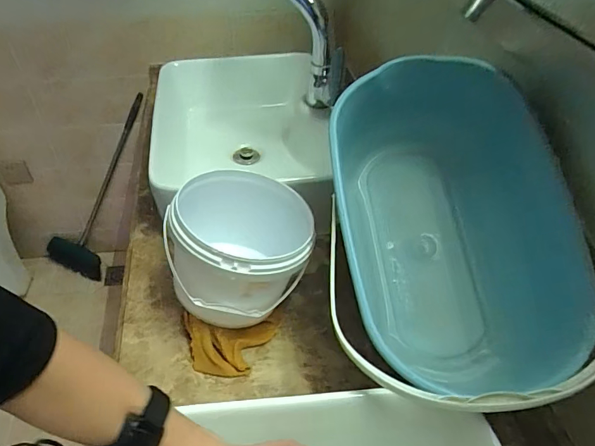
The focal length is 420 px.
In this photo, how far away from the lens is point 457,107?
61.9 centimetres

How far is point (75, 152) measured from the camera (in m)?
1.228

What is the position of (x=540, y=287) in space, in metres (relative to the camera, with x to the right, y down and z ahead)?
(0.319, 0.088, 0.607)

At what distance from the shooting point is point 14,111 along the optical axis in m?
1.105

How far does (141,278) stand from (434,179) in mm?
501

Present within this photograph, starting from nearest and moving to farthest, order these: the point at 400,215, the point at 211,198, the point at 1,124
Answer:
the point at 211,198 < the point at 400,215 < the point at 1,124

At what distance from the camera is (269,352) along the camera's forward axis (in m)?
0.605

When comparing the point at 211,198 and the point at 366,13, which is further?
the point at 366,13

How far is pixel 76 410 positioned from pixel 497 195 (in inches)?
23.96

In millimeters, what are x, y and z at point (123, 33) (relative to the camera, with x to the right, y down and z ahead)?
(-465, -506, 1084)

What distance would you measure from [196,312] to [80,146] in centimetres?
89.3

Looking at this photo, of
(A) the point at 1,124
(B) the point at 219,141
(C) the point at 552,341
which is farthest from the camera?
(A) the point at 1,124

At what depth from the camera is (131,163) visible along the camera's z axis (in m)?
1.264

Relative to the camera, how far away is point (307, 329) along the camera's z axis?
63.9 centimetres

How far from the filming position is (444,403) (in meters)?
0.398

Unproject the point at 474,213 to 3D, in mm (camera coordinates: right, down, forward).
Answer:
(262, -12, 681)

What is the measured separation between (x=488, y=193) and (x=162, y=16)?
0.881 metres

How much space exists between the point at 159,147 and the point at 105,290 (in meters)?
0.659

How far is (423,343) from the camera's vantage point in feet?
1.950

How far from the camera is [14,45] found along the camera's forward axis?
3.432ft

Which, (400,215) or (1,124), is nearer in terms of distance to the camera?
(400,215)

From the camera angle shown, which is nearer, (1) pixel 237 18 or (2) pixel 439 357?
(2) pixel 439 357

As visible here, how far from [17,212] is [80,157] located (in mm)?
330
